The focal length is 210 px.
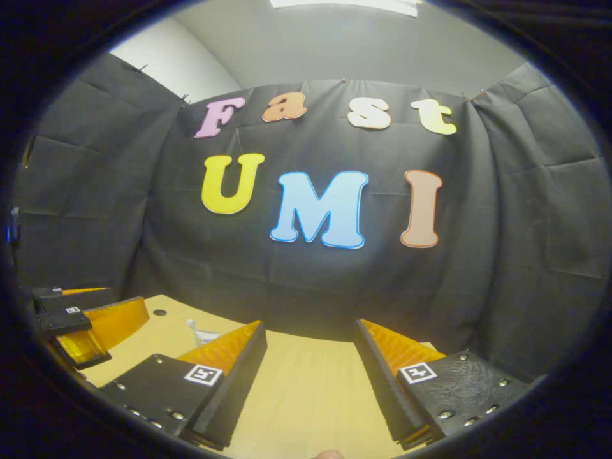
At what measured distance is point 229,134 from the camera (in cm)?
80.0

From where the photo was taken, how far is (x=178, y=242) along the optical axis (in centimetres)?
77.4

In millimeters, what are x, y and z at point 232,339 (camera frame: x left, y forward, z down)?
(49, 109, 80)

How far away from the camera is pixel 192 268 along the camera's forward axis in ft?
2.435

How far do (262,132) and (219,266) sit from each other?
0.640 metres

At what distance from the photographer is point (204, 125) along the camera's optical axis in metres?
0.841

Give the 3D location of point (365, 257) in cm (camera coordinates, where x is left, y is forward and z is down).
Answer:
(-18.5, 61.4, 9.7)

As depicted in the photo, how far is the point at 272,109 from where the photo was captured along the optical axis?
0.773 metres

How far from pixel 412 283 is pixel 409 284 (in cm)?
1.2

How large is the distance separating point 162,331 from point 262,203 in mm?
612

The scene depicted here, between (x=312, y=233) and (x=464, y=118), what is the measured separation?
89.9cm

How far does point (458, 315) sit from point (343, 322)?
1.400 ft

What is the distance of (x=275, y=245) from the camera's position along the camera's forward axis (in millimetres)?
682

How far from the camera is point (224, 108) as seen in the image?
0.849m

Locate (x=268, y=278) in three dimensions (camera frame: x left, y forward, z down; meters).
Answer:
(0.130, 0.673, 0.188)

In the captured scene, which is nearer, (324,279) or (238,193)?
(324,279)

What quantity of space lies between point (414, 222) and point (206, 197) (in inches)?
31.16

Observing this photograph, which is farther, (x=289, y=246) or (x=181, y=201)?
(x=181, y=201)

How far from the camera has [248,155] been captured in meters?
0.758

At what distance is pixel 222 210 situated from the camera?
2.456 ft

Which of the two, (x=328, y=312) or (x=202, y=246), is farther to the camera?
(x=202, y=246)
